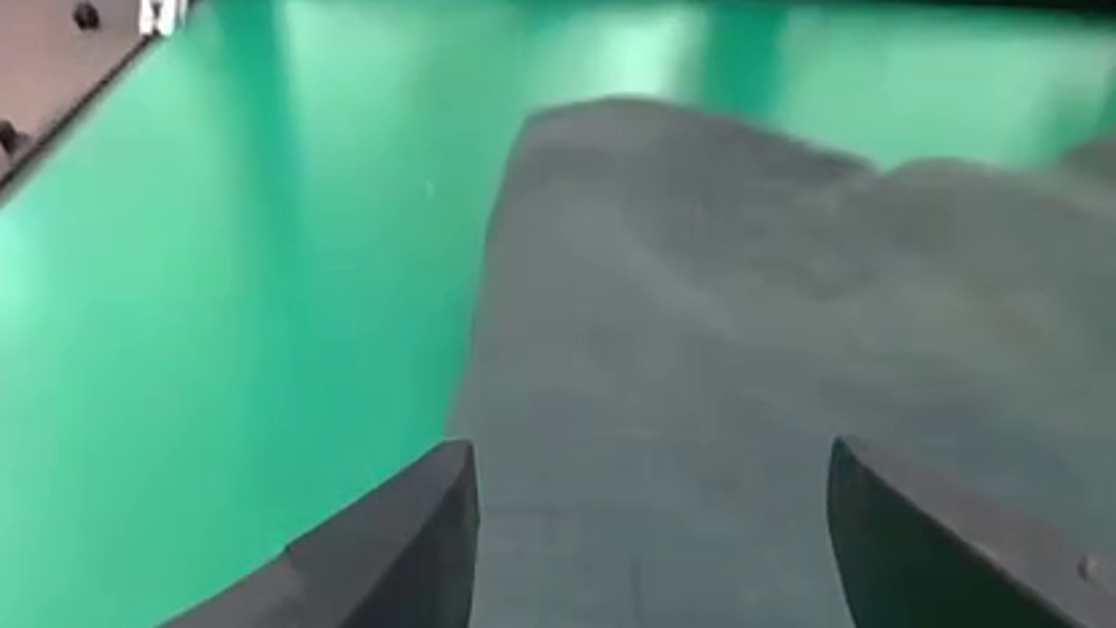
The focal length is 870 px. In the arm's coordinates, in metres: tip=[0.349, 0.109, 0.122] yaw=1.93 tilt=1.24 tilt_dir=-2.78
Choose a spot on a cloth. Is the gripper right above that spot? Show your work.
Cloth: pixel (1074, 326)
Spot straight below the gripper: below the picture
Offset right in the picture ≈ 0.147 m
Offset up in the picture ≈ 0.139 m
Picture right, in the arm's axes = (cos(yaw), sin(yaw)) = (cos(1.93), sin(1.93)) = (-0.352, 0.936)
Picture up, in the arm's axes = (-sin(yaw), cos(yaw)) = (-0.936, -0.352)
Move = offset right × picture right + offset up × picture up = 0.147 × (-0.352, 0.936) + 0.139 × (-0.936, -0.352) = (-0.182, 0.089) m
Goal = tip + move = (0.349, 0.109) + (-0.182, 0.089) = (0.167, 0.198) m
Distance to move = √((-0.182)² + 0.089²) = 0.203 m
Lined up (within 0.02 m)? 0.203 ≥ 0.02, so no
